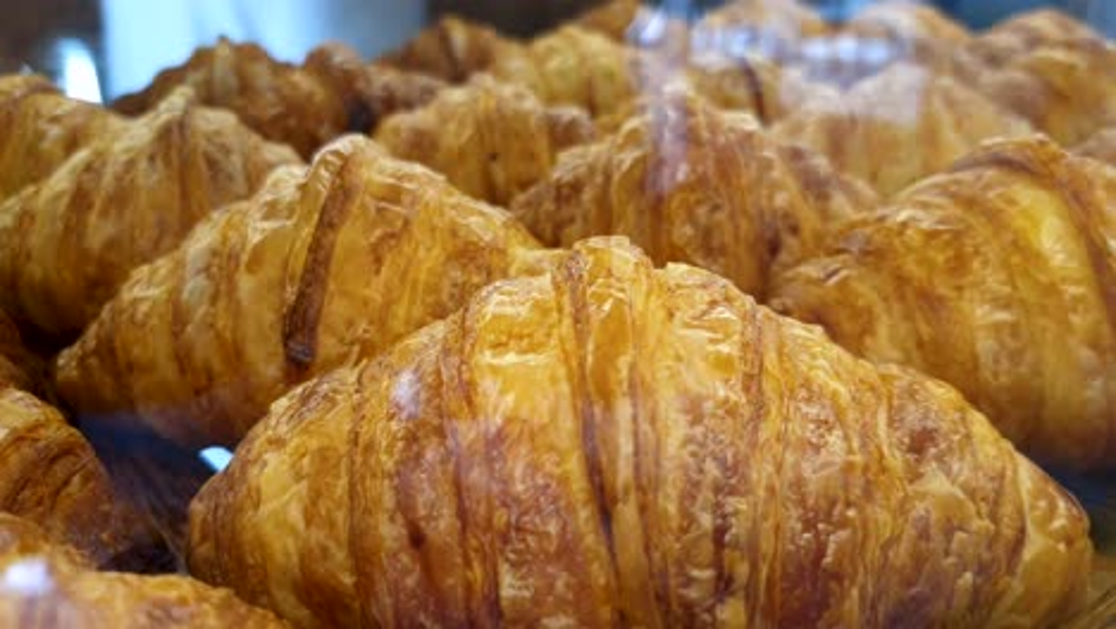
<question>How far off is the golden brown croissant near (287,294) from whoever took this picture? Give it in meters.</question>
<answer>Somewhere near 0.526 meters.</answer>
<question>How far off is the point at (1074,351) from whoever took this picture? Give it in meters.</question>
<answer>Somewhere near 0.535 meters.</answer>
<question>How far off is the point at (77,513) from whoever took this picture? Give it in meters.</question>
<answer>Somewhere near 0.465 meters.</answer>
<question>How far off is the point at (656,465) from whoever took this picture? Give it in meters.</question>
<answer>Somewhere near 0.427 meters.</answer>
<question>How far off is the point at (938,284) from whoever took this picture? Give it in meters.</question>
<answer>Somewhere near 0.547 meters.</answer>
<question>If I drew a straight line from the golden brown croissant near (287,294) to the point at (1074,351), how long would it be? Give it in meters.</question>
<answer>Looks like 0.215 meters.</answer>
